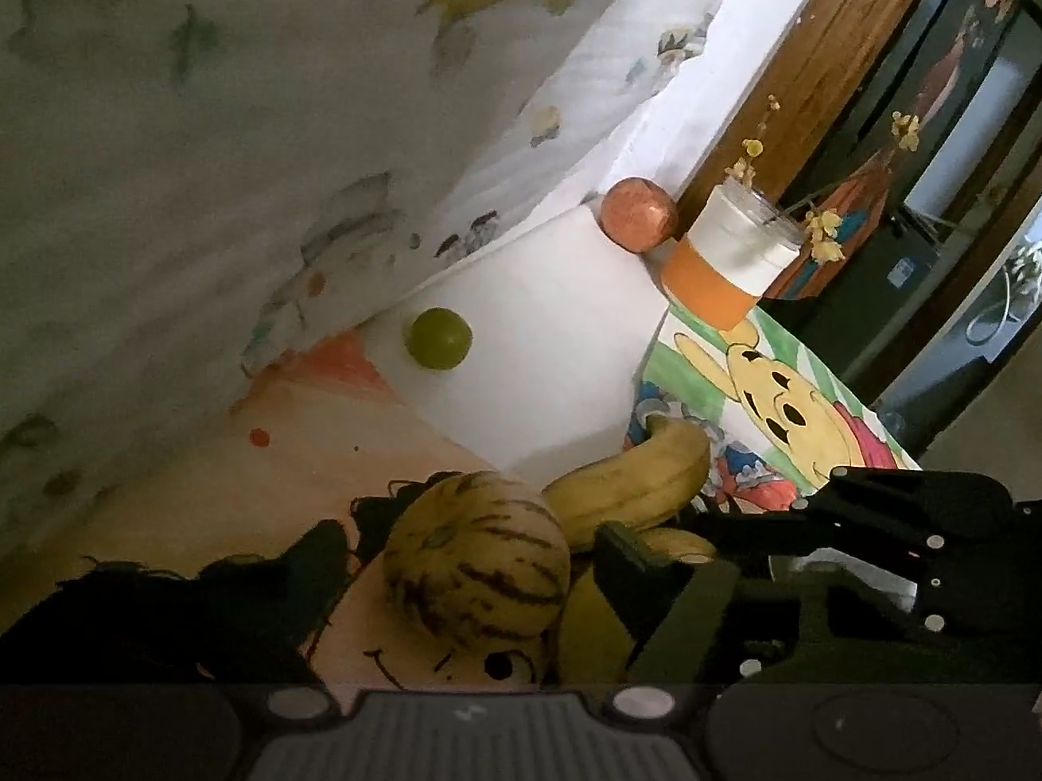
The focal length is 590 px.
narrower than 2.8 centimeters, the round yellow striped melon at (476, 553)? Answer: No
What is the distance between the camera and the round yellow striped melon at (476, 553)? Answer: Approximately 14.4 centimeters
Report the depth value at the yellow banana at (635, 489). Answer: Approximately 20.8 centimeters
